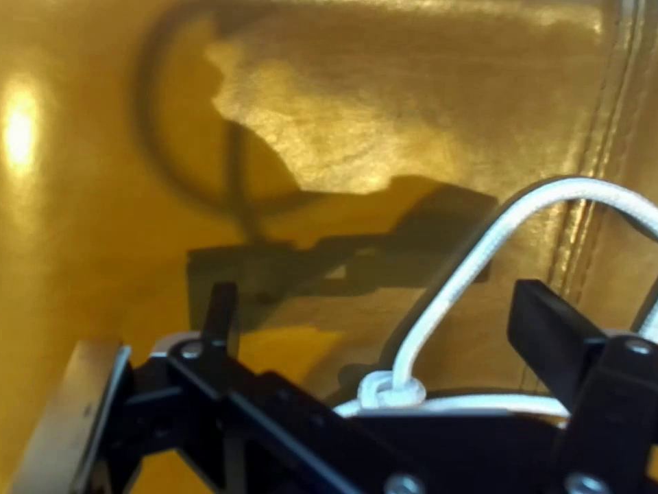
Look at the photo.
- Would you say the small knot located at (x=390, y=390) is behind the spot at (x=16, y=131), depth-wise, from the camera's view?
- Yes.
